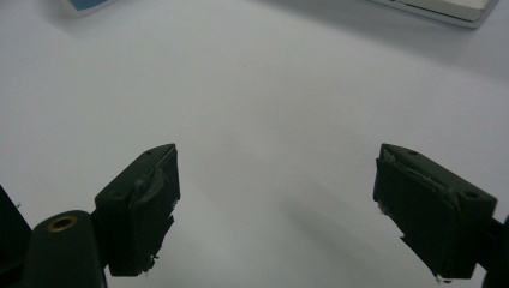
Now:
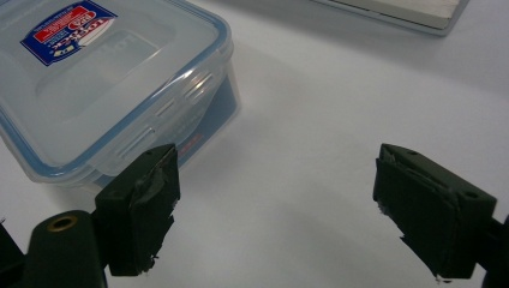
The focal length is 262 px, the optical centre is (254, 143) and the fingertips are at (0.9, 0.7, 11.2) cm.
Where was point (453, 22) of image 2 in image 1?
[485, 14]
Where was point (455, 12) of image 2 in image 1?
[488, 4]
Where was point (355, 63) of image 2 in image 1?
[377, 56]
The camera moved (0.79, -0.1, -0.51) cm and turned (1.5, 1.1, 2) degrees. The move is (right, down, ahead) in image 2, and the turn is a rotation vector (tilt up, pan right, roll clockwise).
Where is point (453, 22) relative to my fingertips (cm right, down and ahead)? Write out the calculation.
Match in image 1: (485, 14)
Lens distortion: small
Without the rotation = (485, 14) rotated by (-1.5, -1.1, -2) degrees = (469, 17)
Shift in x = 469 - 453 = 16 px
Pixels from centre = 469 - 254 = 215 px
Depth = (focal length × move right - pixels from centre × move ahead) / shift = (262 × 0.79 - 215 × (-0.51)) / 16 = (206.98 - (-109.65)) / 16 = 316.63 / 16 = 19.8 cm
Right of the camera ≈ 15.2 cm
Down from the camera ≈ -9.3 cm
From the fingertips = (right, down, depth) - fingertips = (15.2, -9.3, 19.8) - (0.9, 0.7, 11.2) = (14.3, -10.0, 8.6) cm
Between the fingers? no
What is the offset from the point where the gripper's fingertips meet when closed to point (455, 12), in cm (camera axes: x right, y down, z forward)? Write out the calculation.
Match in image 1: (488, 4)
Lens distortion: small
Without the rotation = (488, 4) rotated by (-1.5, -1.1, -2) degrees = (471, 7)
Shift in x = 471 - 455 = 16 px
Pixels from centre = 471 - 254 = 217 px
Depth = (focal length × move right - pixels from centre × move ahead) / shift = (262 × 0.79 - 217 × (-0.51)) / 16 = (206.98 - (-110.67)) / 16 = 317.65 / 16 = 19.9 cm
Right of the camera ≈ 15.5 cm
Down from the camera ≈ -10.1 cm
From the fingertips = (right, down, depth) - fingertips = (15.5, -10.1, 19.9) - (0.9, 0.7, 11.2) = (14.6, -10.8, 8.7) cm
Between the fingers? no
